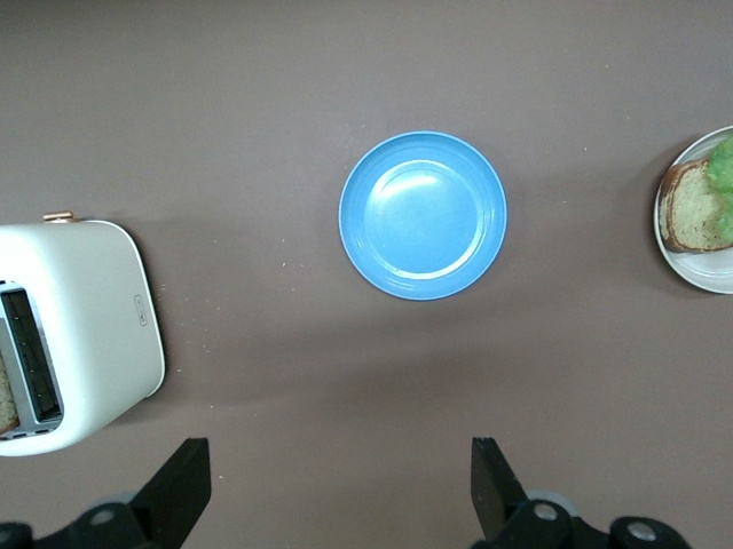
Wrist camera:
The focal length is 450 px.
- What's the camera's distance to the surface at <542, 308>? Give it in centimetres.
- It's about 55.8 cm away.
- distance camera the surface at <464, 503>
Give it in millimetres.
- Close to 593 mm.
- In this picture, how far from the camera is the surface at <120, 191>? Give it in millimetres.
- About 549 mm.
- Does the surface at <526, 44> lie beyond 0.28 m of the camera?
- Yes.
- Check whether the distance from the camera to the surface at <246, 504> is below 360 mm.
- No.
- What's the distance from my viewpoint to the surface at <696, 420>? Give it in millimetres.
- Somewhere near 573 mm.
